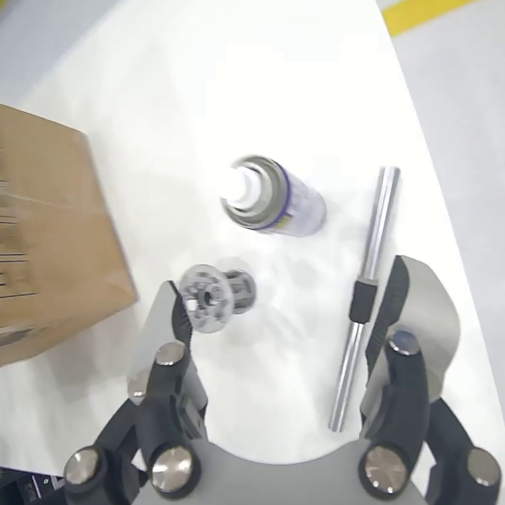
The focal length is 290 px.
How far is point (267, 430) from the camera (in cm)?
29.8
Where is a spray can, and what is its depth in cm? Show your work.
Position in the image: (263, 196)
Opposite edges: (265, 232), (282, 167)
Apparent size = √((282 − 265)² + (232 − 167)²) = 67 px
Real size ≈ 4.1 cm
Depth = focal length × real size ÷ apparent size = 290 × 4.1 ÷ 67 = 17.7 cm
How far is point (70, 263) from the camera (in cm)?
29.5
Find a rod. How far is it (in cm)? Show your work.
Position in the image: (366, 286)
Opposite edges: (333, 431), (392, 166)
Apparent size = √((392 − 333)² + (431 − 166)²) = 271 px
Real size ≈ 23.2 cm
Depth = focal length × real size ÷ apparent size = 290 × 23.2 ÷ 271 = 24.8 cm
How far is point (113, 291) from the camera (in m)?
0.325
